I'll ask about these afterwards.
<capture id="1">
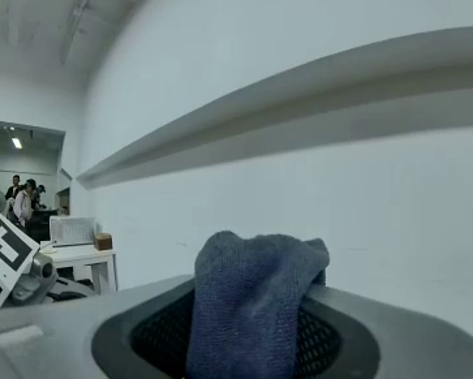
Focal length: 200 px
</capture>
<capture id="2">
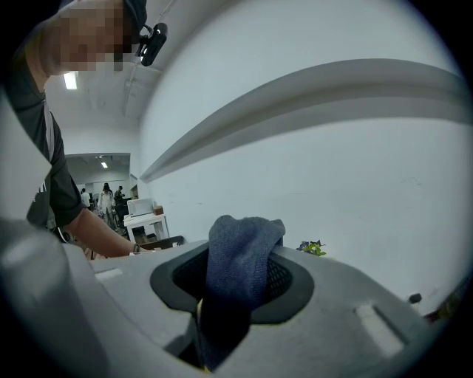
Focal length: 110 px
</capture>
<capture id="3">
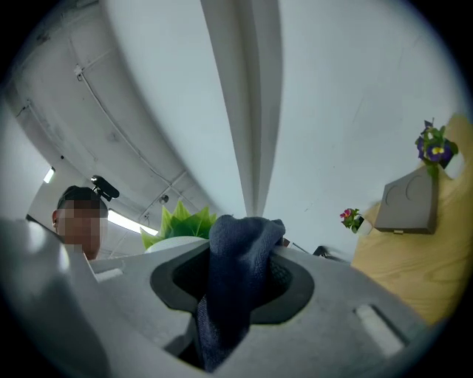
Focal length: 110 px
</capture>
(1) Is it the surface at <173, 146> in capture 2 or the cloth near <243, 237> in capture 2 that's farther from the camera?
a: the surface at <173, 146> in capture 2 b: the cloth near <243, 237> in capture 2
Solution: a: the surface at <173, 146> in capture 2
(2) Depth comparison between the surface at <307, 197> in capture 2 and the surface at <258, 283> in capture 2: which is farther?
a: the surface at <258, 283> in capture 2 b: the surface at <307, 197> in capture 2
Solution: b: the surface at <307, 197> in capture 2
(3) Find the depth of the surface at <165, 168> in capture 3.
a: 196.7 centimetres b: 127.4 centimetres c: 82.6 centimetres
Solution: a: 196.7 centimetres
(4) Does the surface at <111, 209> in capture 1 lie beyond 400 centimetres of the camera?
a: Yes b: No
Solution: b: No
